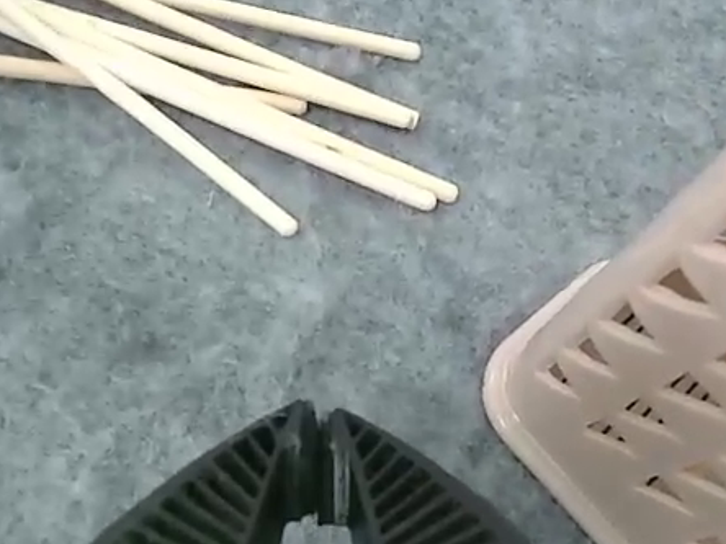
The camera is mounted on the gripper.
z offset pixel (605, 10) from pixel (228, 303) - 69mm
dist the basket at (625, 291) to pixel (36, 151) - 150mm
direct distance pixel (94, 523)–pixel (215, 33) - 136mm
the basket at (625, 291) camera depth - 134mm
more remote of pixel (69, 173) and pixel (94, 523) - Pixel (69, 173)
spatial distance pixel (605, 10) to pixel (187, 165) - 153mm
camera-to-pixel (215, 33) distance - 215mm
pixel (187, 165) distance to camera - 201mm
